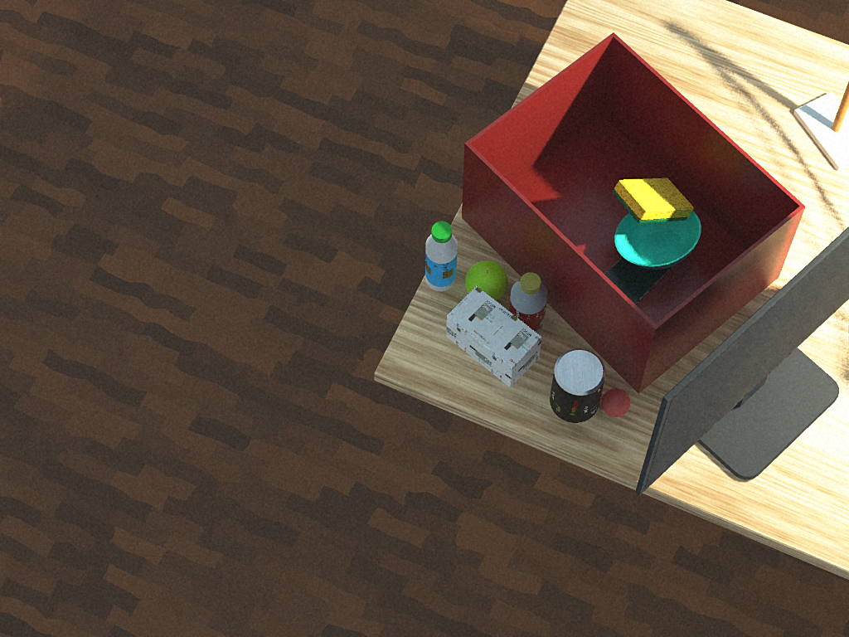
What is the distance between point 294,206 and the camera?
3.880 meters

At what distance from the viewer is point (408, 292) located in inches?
149.17

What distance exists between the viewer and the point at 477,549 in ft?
11.616

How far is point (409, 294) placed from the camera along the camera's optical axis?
3.787 meters

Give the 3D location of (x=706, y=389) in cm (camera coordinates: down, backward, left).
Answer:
(9.3, -238.5, -36.9)

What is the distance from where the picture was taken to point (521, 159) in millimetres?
2847

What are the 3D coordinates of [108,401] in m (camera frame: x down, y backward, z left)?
(0.166, -3.679, 0.638)

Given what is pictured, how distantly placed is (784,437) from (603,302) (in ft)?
1.132

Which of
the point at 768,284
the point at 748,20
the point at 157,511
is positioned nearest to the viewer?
the point at 768,284

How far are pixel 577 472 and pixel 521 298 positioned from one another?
3.291ft

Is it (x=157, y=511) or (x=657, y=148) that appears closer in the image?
(x=657, y=148)

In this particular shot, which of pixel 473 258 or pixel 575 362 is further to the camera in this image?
pixel 473 258

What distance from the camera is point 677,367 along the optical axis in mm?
2748

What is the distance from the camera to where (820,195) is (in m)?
2.881

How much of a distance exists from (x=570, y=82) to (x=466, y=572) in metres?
1.146

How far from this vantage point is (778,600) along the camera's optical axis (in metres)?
3.496

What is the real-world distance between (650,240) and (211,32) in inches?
62.46
